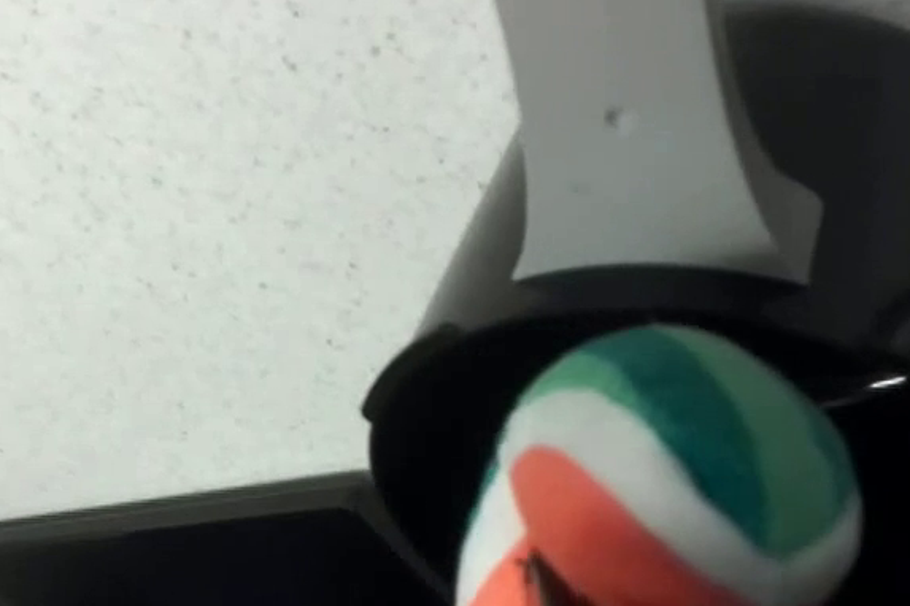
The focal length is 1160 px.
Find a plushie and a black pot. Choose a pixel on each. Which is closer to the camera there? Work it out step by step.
Plushie: at (655, 508), depth: about 12.5 cm
Black pot: at (901, 161), depth: about 16.7 cm
Compare the depths: 12.5 < 16.7
Closer: plushie
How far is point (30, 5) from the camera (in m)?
0.258
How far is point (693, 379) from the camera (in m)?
0.132
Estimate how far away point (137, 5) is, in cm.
24.7
